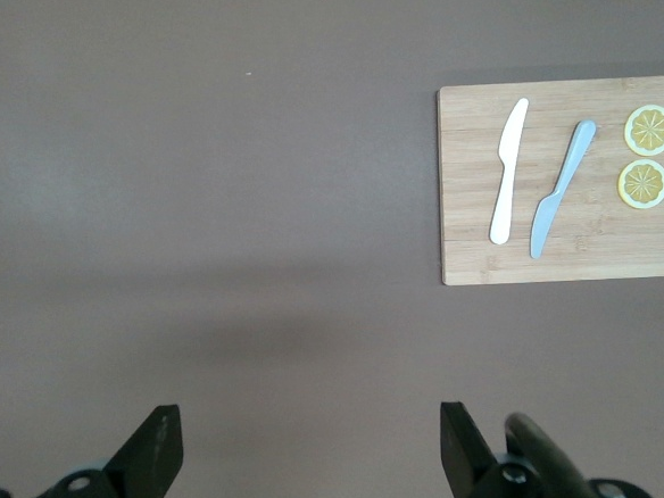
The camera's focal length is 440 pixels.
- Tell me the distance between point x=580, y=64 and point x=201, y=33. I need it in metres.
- approximately 0.458m
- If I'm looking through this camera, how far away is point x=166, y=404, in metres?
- approximately 0.574m
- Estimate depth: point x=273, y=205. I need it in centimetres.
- approximately 54.7cm
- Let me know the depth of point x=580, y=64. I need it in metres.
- approximately 0.520m
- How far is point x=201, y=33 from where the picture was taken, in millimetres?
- approximately 532mm
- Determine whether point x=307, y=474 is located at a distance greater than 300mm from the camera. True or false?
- true
